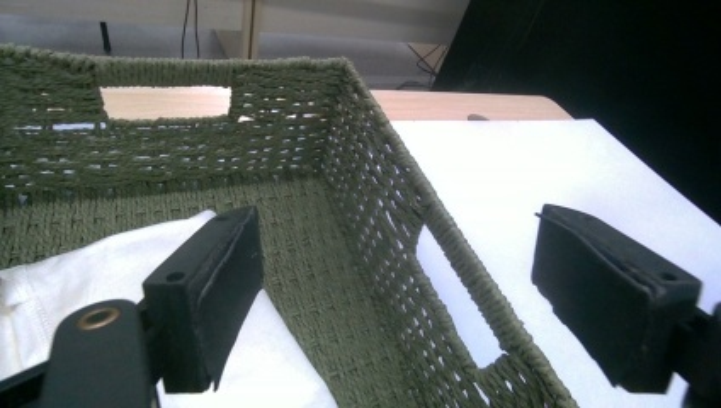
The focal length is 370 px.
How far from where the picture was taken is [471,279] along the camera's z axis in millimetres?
179

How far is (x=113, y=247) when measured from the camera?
22.4 centimetres

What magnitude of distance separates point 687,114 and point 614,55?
0.937 feet

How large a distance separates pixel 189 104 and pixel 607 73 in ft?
4.03

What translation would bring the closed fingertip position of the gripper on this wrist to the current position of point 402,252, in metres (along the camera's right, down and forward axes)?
(0.017, 0.024, 0.125)

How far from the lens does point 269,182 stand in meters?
0.33

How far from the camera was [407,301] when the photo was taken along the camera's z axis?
0.24m

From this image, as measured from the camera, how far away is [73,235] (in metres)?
0.25

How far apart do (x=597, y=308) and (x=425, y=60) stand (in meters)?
2.28

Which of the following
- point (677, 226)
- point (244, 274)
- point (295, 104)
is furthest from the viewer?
point (677, 226)

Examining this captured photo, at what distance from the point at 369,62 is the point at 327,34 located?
519 mm

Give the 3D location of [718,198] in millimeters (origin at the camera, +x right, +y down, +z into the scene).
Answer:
(861, -14, 883)

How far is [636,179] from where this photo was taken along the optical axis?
55.4 centimetres

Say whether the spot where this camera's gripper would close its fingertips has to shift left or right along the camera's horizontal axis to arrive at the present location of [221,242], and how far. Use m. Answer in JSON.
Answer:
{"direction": "left", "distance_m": 0.040}

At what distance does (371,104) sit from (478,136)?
0.957 ft

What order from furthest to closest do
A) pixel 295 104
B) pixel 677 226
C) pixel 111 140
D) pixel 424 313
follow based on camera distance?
pixel 677 226 > pixel 295 104 > pixel 111 140 > pixel 424 313

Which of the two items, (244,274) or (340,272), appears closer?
(244,274)

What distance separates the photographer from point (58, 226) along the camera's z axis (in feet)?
0.81

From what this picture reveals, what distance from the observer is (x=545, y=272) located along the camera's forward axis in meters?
0.09

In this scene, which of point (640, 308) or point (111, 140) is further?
point (111, 140)

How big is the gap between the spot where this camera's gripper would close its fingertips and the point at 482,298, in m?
0.09

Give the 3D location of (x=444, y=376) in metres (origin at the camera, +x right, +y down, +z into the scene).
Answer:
(0.048, 0.099, 0.211)

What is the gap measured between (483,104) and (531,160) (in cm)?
16.6

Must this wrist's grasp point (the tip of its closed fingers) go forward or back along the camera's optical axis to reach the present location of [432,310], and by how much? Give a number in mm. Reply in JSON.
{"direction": "forward", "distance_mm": 101}

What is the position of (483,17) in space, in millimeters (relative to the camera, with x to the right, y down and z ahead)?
(447, -677, 1334)

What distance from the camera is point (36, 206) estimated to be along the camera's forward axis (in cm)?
25.2
